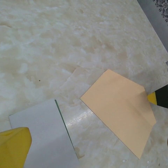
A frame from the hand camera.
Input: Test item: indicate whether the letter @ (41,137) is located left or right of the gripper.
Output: Left, that's it.
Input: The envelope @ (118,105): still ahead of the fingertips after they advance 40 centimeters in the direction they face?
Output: Nope.
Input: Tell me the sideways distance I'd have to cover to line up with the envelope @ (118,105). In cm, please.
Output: Something like 5.1 centimeters to the right.
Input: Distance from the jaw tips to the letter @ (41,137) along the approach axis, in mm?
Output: 116 millimeters along the approach axis.
